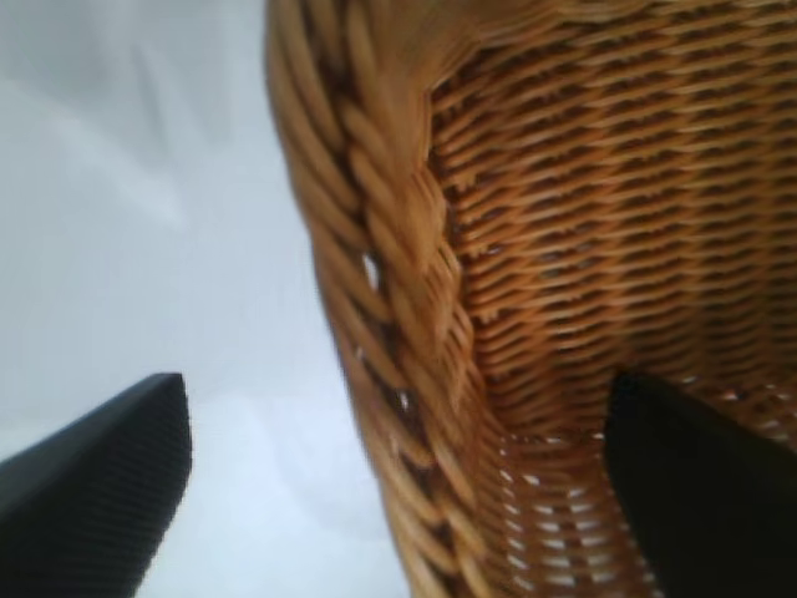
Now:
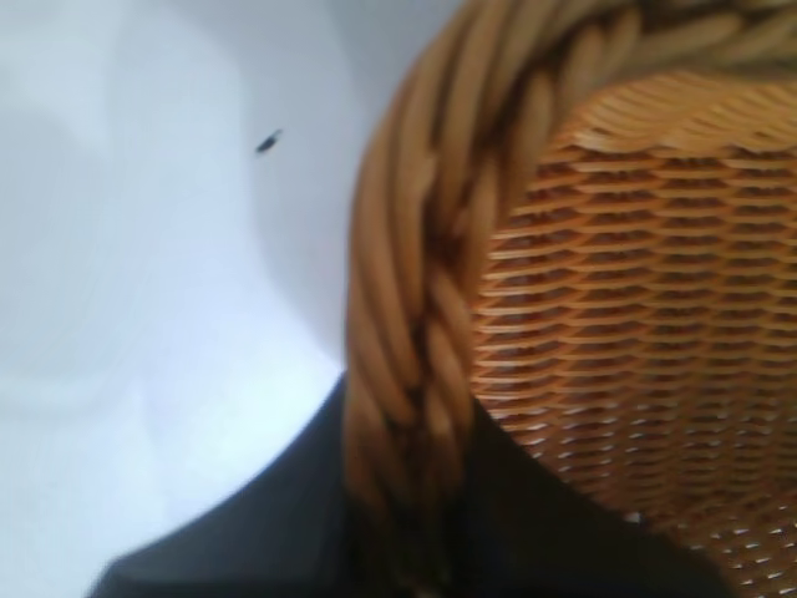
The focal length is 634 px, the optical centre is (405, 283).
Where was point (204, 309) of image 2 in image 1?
hidden
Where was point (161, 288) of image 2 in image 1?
[287, 214]
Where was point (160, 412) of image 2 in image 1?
[283, 351]
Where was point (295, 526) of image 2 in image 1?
on the gripper
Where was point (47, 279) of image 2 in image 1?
[177, 206]
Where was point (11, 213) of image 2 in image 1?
[143, 135]
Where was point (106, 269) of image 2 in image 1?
[233, 194]
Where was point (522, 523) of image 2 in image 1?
on the gripper
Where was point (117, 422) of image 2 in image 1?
[241, 362]
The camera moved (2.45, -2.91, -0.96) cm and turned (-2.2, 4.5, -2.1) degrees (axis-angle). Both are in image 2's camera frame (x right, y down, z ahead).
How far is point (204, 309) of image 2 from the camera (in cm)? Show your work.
In image 1: hidden, so can't triangulate
Estimated depth: about 19.0 cm
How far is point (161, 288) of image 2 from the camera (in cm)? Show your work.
In image 1: (287, 214)
Lens distortion: small
Corrected for the turn = (287, 214) rotated by (2.2, -4.5, 2.1) degrees = (237, 182)
Parallax in y = 182 - 288 = -106 px
Pixels from centre = 182 - 283 = -101 px
Depth = (focal length * move down - pixels from centre * move ahead) / parallax = (634 * (-2.91) - (-101) * (-0.96)) / (-106) = (-1844.94 - 96.96) / (-106) = -1941.9 / (-106) = 18.3 cm
